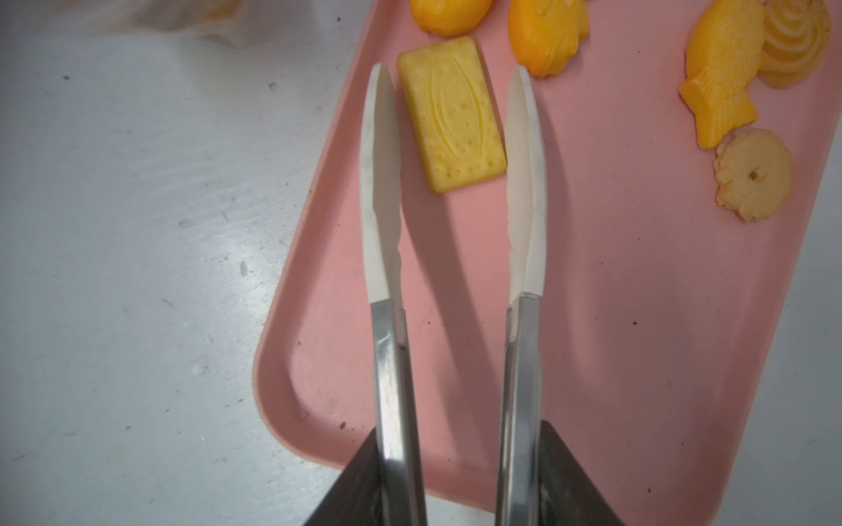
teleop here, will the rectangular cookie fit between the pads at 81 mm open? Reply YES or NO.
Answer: YES
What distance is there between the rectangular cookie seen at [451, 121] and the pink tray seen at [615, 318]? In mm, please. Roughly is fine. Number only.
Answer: 117
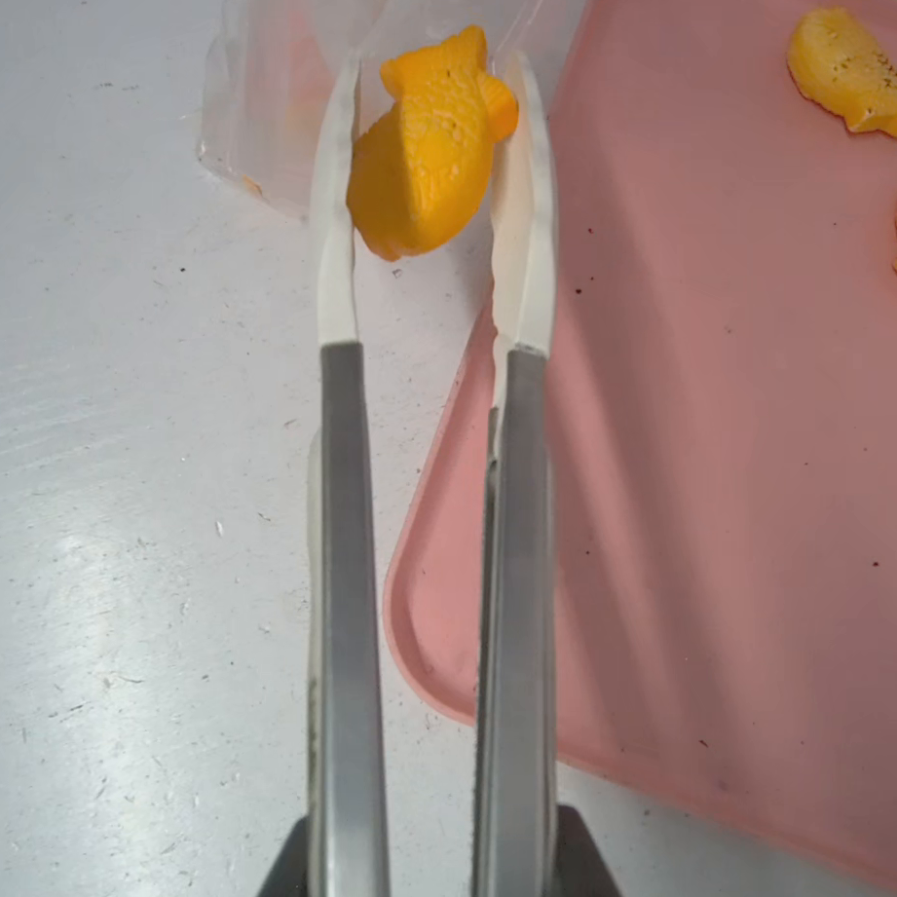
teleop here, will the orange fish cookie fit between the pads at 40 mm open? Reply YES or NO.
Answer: YES
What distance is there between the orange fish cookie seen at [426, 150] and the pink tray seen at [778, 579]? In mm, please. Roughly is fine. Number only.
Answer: 179
